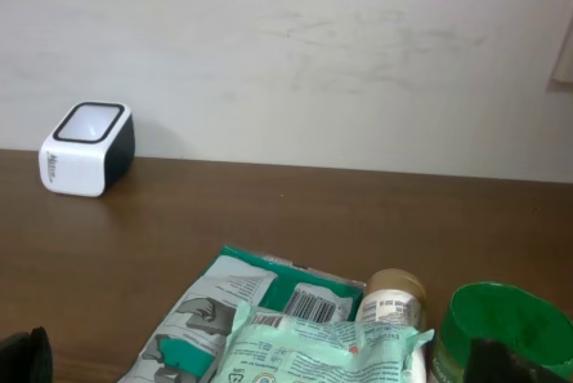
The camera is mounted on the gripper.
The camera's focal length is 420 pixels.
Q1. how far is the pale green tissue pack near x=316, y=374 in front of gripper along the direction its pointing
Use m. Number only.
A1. 0.098

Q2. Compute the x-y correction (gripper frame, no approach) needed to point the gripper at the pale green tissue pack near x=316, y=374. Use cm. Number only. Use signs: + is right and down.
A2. [+3.7, +10.8]

